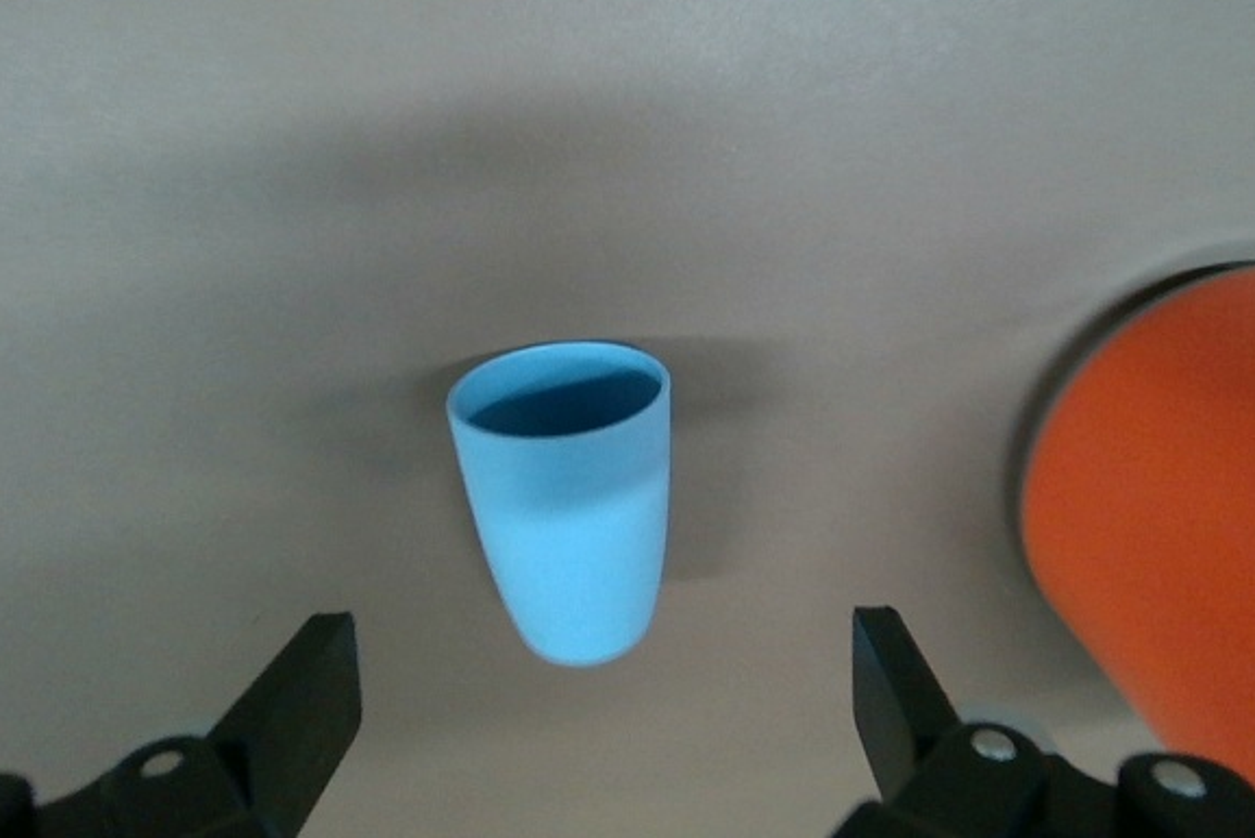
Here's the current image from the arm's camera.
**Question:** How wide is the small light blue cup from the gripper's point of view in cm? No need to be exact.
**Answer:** 7 cm.

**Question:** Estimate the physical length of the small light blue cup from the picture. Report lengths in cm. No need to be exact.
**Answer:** 12 cm.

